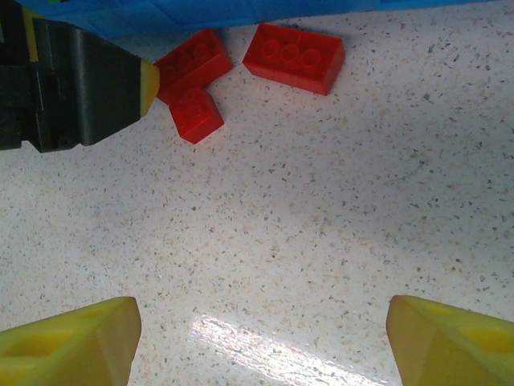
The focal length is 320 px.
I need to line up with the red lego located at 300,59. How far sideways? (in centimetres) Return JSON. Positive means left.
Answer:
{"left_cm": -2.6}
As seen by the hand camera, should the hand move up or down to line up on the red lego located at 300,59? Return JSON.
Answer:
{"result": "up"}
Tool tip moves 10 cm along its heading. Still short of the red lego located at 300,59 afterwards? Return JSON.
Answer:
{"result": true}
